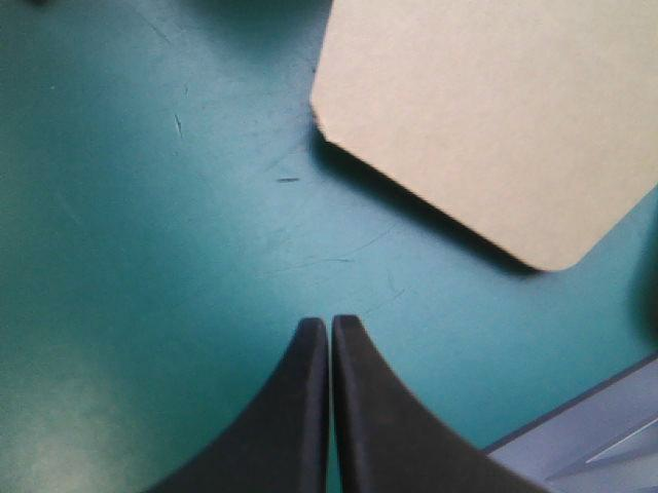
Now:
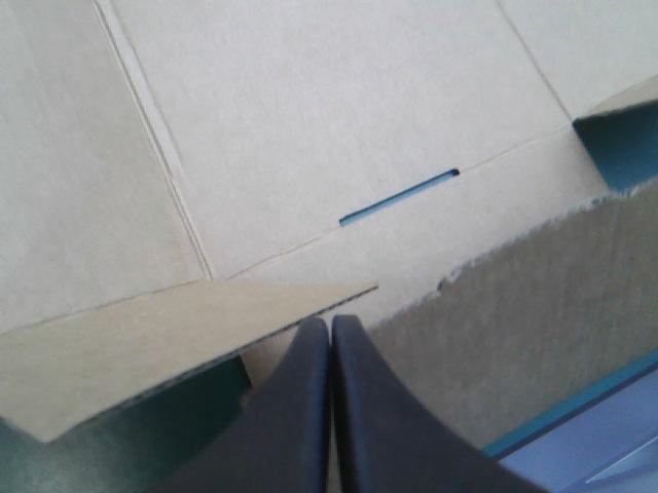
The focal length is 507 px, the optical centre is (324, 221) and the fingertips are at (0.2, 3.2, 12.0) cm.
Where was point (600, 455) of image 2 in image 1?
[600, 437]
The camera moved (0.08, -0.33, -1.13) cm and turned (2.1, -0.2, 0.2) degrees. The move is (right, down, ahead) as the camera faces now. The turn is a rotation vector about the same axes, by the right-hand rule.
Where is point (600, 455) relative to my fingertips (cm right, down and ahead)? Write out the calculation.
In image 1: (600, 437)
Lens distortion: small
Corrected for the turn = (600, 437) rotated by (-2.1, 0.2, -0.2) degrees = (608, 459)
Parallax in x = 608 - 600 = 8 px, too small to triangulate
Estimated depth ≈ 20.4 cm
Right of the camera ≈ 11.0 cm
Down from the camera ≈ 9.3 cm
From the fingertips = (right, down, depth) - fingertips = (11.0, 9.3, 20.4) - (0.2, 3.2, 12.0) = (10.8, 6.1, 8.4) cm
Is that point where the fingertips would close? no
